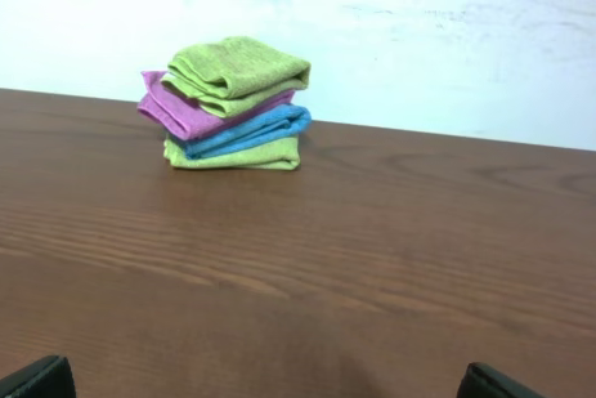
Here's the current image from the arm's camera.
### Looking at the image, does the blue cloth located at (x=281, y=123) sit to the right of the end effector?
Yes.

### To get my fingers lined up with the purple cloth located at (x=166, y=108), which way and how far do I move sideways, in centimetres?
left: 10.2

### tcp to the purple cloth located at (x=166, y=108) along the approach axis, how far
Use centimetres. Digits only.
38.2

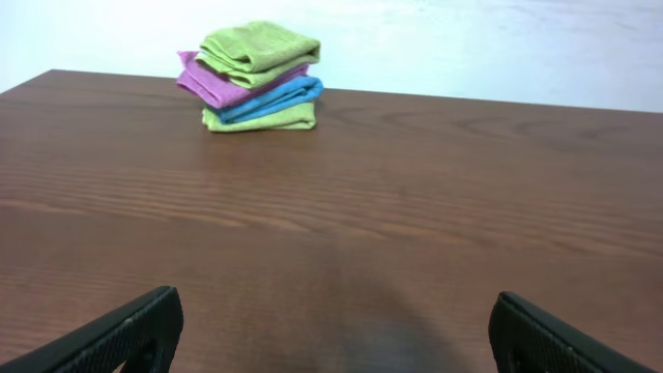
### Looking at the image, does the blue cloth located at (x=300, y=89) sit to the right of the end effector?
No.

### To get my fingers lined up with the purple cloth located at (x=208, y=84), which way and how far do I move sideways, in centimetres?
left: 15.8

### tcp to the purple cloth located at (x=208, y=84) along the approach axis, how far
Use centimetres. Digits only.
36.4

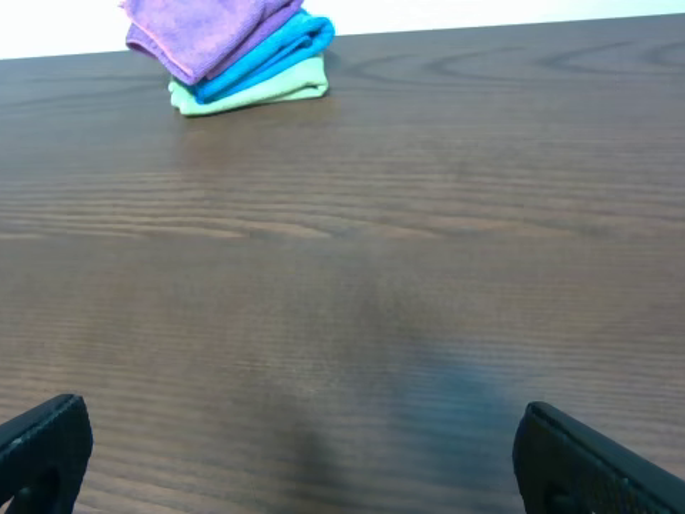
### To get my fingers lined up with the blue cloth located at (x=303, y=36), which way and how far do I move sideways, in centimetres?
right: 0.4

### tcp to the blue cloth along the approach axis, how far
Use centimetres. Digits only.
41.9

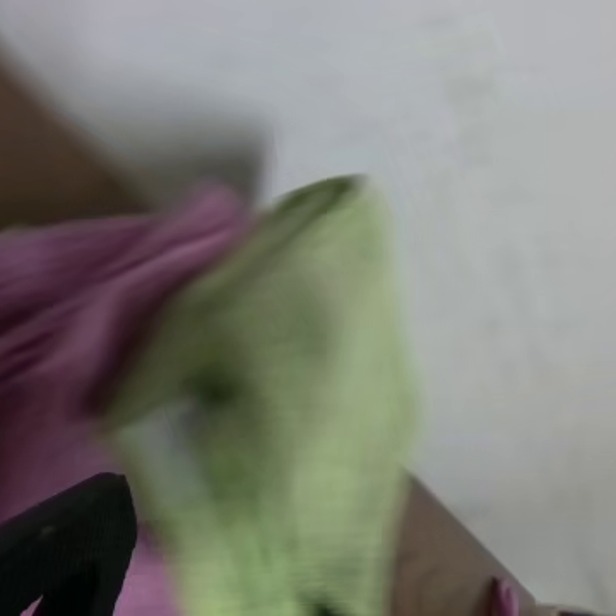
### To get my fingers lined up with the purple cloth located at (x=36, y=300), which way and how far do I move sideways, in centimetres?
left: 10.3

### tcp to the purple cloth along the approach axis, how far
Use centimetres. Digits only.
7.7

